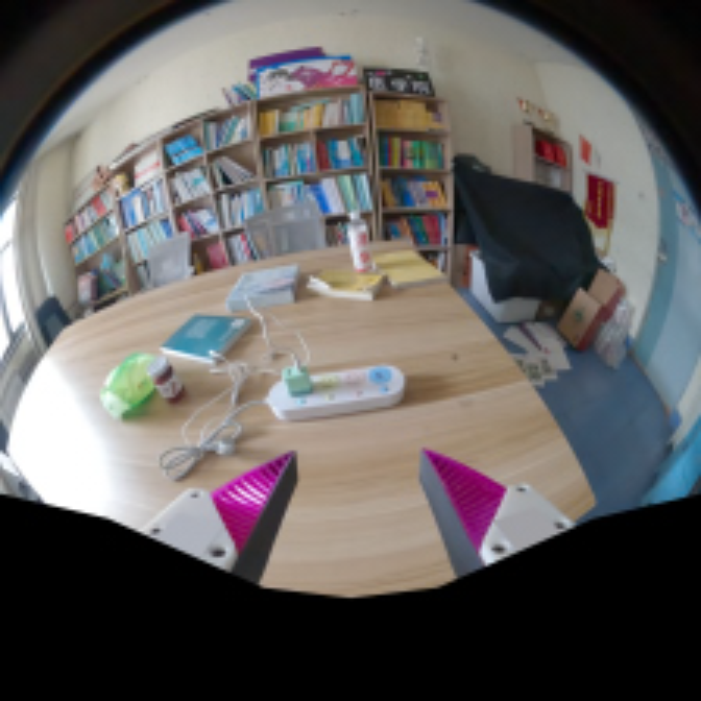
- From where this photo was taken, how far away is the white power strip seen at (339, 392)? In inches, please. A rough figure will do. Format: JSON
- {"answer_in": 17}
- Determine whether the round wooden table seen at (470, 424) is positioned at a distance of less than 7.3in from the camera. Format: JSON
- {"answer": false}
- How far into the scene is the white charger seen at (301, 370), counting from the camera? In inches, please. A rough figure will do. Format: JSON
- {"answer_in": 17}
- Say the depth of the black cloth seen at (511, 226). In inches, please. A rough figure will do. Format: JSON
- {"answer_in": 63}
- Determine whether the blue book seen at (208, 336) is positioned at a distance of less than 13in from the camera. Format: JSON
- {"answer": false}
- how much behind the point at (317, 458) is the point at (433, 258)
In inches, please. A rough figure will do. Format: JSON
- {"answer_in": 71}
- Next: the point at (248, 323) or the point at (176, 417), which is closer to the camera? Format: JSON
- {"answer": "point at (176, 417)"}
